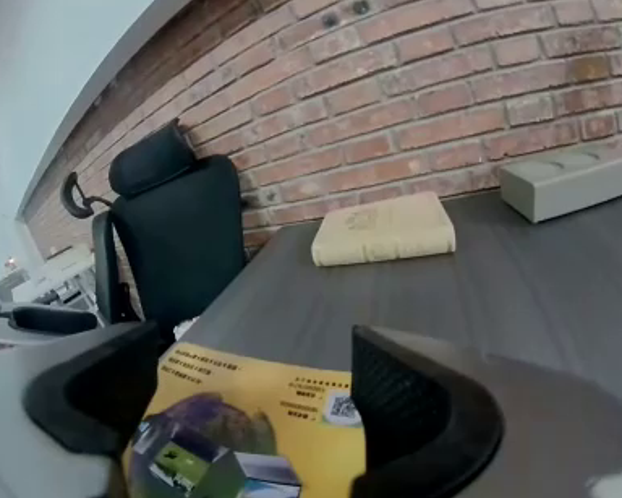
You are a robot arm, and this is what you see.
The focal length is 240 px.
Quick one: how much further out is the surface at (251, 31) than the surface at (263, 414)?
Answer:
The surface at (251, 31) is farther by 214 millimeters.
Quick one: how much further out is the surface at (110, 305) than the surface at (305, 281)?
Answer:
The surface at (110, 305) is farther by 223 millimeters.
Quick one: how much further out is the surface at (107, 182) than the surface at (290, 278)?
Answer:
The surface at (107, 182) is farther by 424 millimeters.
From where this photo was taken, how far away is the surface at (366, 214)?
Answer:
Depth: 471 millimeters.
How far is it from the surface at (263, 414) over to the surface at (305, 281)?
Answer:
Straight line: 228 millimeters.
If I drew a straight line from the surface at (107, 182) to the surface at (110, 305), how long would it be?
Answer:
The distance is about 633 millimeters.
